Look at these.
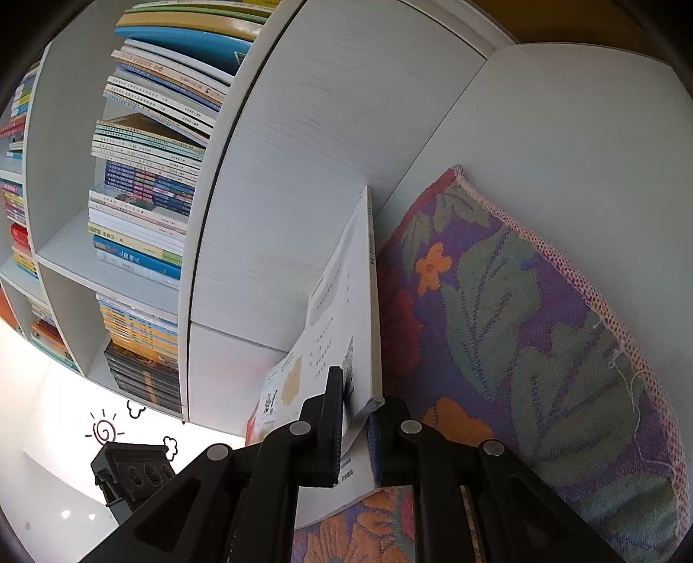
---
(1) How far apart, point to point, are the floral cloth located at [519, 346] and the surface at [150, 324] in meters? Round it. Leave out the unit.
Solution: 0.57
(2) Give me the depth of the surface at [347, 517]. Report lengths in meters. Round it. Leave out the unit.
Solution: 0.12
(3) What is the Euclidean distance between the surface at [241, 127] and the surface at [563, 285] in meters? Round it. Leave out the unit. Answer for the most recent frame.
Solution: 0.26
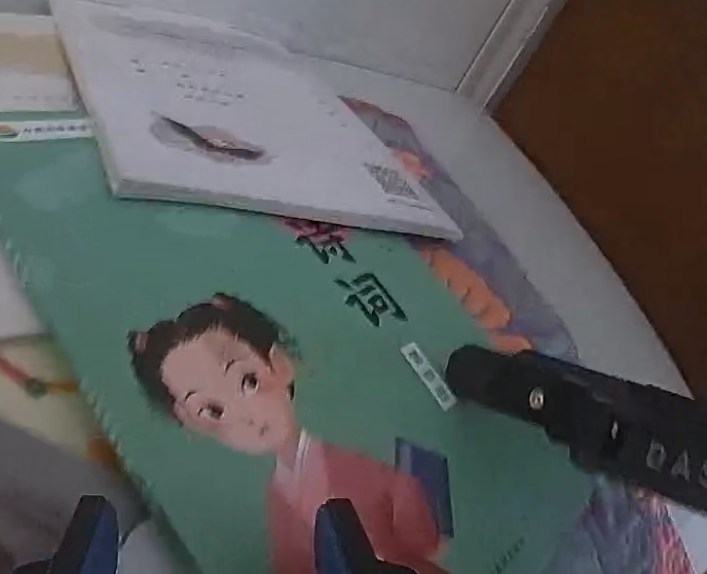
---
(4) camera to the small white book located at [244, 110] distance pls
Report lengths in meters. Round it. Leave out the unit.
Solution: 0.27
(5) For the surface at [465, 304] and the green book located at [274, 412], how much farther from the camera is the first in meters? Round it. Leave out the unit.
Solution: 0.11
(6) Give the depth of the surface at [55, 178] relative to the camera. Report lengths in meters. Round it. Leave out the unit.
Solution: 0.17
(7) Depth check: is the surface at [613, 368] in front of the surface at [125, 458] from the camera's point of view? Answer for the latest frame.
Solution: No.
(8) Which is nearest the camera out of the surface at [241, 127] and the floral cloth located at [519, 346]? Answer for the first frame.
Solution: floral cloth located at [519, 346]
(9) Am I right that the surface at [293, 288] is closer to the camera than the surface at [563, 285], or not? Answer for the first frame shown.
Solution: No.
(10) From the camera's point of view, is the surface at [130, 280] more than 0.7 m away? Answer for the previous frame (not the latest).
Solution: No.
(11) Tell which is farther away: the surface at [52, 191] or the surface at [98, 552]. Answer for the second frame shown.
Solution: surface at [52, 191]
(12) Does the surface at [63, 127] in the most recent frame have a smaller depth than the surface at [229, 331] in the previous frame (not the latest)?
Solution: Yes.
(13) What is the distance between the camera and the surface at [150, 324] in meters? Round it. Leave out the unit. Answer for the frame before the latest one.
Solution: 0.42
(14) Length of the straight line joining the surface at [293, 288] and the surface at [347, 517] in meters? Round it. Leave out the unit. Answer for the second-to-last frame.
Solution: 0.26
